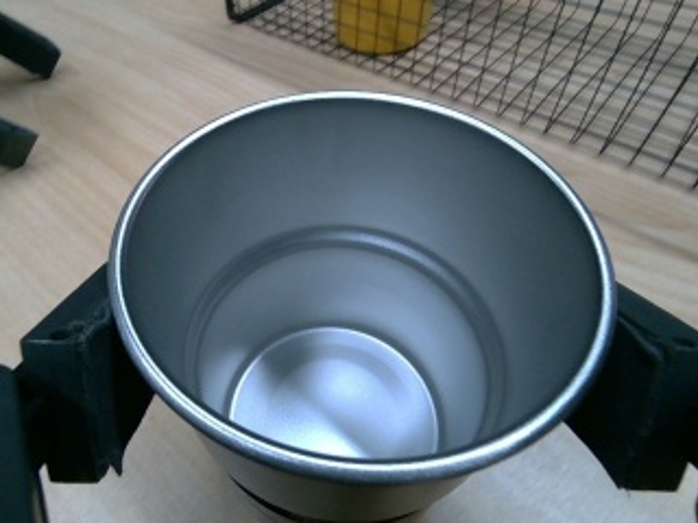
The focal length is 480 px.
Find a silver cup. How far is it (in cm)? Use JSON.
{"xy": [363, 280], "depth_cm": 11.7}
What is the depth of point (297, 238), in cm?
10.9
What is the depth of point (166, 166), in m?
0.081
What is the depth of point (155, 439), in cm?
15.1
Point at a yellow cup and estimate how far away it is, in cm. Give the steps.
Location: (382, 27)
Endpoints: (337, 27), (426, 27)
Size in pixels = 426 - 337 = 89 px
Physical size ≈ 5.5 cm
Depth = focal length × physical size / size in pixels = 480 × 5.5 / 89 = 29.7 cm
